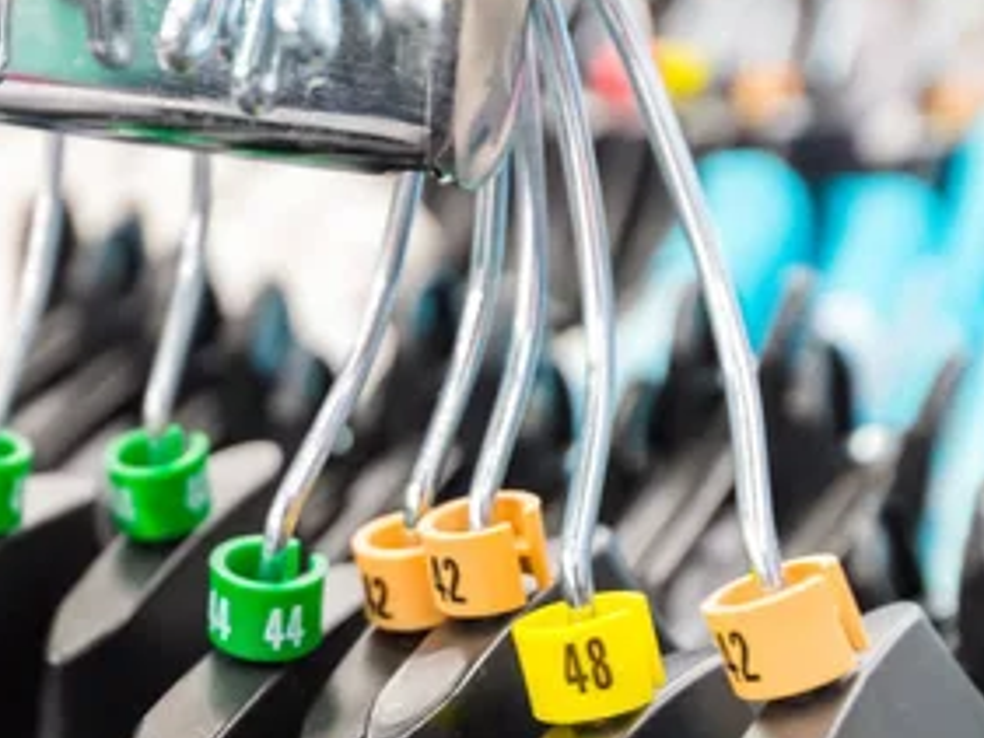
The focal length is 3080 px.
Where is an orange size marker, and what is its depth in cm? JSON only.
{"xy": [789, 631], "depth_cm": 50.0}
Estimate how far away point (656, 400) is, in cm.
71.8
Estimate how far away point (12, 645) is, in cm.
62.8
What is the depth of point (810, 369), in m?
0.705
